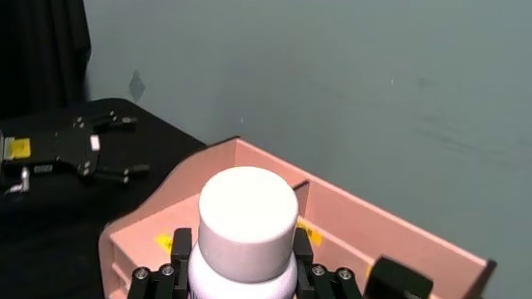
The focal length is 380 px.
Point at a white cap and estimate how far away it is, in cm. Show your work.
Position in the image: (247, 203)
Opposite edges: (246, 282), (249, 167)
Size in pixels = √((249 − 246)² + (282 − 167)²) = 115 px
True size ≈ 3.9 cm
Distance = focal length × true size ÷ size in pixels = 380 × 3.9 ÷ 115 = 12.9 cm
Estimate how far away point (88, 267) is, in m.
0.438
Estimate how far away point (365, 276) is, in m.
0.303
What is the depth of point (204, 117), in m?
0.739
